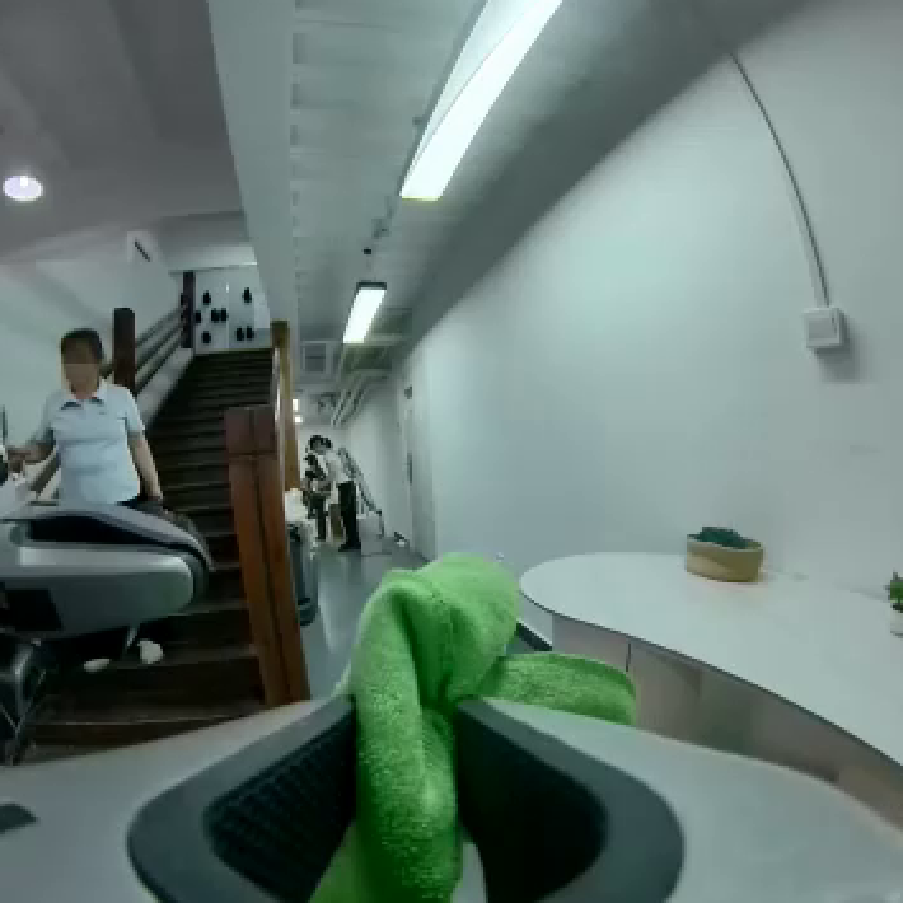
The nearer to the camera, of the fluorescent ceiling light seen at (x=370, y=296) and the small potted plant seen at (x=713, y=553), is the small potted plant.
